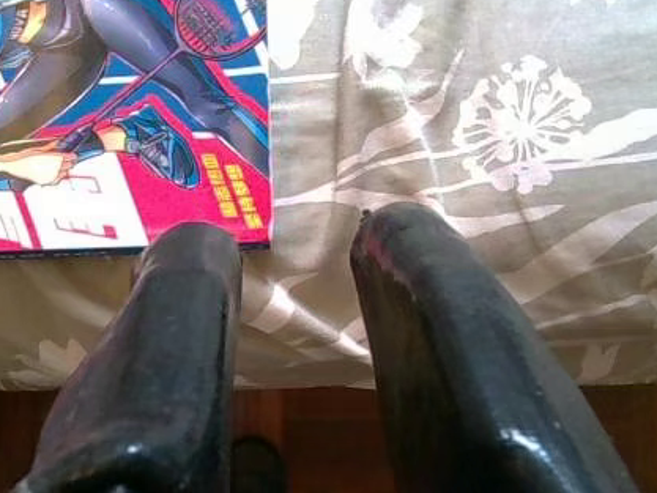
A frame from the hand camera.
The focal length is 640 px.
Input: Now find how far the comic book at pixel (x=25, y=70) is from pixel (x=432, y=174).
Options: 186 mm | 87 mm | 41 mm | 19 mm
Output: 186 mm
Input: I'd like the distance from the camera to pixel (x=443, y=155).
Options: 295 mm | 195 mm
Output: 295 mm
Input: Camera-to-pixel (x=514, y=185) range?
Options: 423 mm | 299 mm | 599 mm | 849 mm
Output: 299 mm
